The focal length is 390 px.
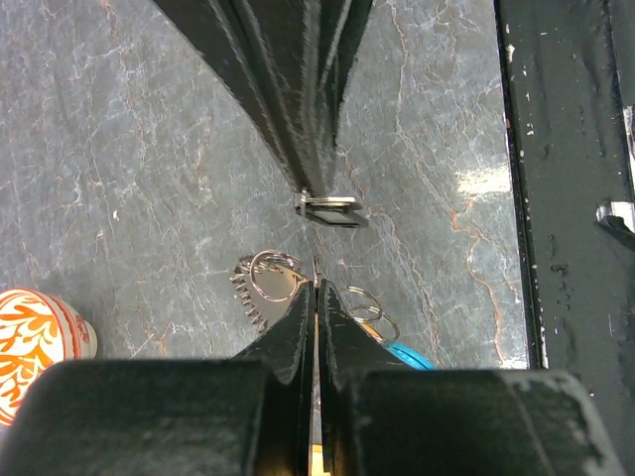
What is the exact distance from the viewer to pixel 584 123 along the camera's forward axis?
0.815 feet

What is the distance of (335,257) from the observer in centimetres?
29.9

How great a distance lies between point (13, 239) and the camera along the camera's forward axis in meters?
0.42

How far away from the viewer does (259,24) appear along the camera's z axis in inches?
3.17

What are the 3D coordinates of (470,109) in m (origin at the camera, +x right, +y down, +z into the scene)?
(0.104, -0.092, 0.274)

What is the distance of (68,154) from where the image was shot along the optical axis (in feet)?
1.32

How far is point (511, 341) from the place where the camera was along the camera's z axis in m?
0.26

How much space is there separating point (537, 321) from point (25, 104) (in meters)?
0.55

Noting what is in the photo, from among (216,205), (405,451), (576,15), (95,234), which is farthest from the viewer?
(95,234)

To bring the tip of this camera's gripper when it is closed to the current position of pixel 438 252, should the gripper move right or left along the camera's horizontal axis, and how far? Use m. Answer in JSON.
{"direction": "right", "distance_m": 0.083}

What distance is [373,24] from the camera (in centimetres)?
30.2

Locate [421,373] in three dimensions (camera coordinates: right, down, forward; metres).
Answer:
(0.008, 0.012, 0.033)

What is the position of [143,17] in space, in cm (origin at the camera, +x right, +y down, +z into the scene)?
(-17.8, -22.0, 38.2)

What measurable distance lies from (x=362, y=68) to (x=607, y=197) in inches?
7.57

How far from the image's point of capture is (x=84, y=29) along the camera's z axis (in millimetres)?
408

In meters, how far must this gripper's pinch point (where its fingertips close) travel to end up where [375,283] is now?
0.14

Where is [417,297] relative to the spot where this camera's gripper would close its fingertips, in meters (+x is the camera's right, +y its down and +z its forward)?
(0.069, 0.023, 0.128)

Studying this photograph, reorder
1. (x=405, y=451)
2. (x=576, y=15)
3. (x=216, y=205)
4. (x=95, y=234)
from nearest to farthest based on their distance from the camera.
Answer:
(x=405, y=451) → (x=576, y=15) → (x=216, y=205) → (x=95, y=234)

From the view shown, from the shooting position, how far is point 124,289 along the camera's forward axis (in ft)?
1.20

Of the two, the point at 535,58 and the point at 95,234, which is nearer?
the point at 535,58

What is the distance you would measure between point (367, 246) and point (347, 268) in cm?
2.2

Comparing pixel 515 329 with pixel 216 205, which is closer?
pixel 515 329

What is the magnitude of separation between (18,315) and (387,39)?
1.332 ft

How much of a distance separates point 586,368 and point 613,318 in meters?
0.04

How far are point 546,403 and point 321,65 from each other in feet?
0.27

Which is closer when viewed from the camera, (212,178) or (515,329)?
(515,329)

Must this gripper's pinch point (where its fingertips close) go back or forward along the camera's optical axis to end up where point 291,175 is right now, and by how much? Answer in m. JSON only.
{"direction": "back", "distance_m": 0.025}
